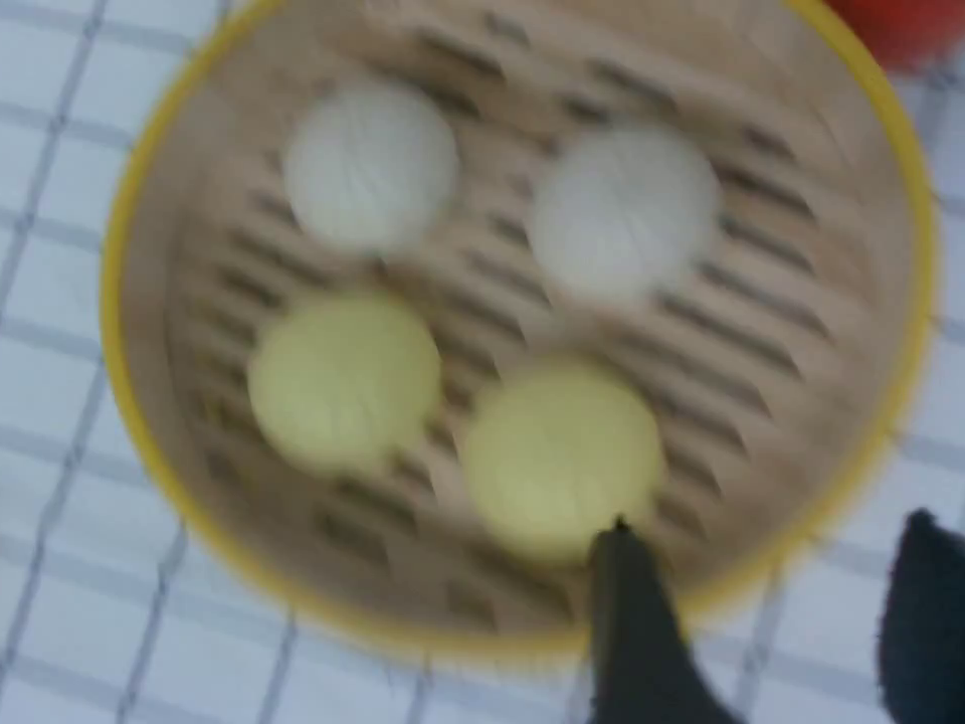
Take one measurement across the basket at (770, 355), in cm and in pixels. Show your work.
True size ≈ 22.6 cm
Opposite edges: (104, 330), (927, 330)
Size in the image = 927 − 104 = 823 px
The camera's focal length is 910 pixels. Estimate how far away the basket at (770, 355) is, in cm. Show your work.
Depth = focal length × true size / size in the image = 910 × 22.6 / 823 = 25.0 cm
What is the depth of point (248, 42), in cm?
27.9
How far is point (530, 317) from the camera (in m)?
0.28
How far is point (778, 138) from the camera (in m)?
0.26
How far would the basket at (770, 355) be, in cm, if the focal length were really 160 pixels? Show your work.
Depth = focal length × true size / size in the image = 160 × 22.6 / 823 = 4.4 cm
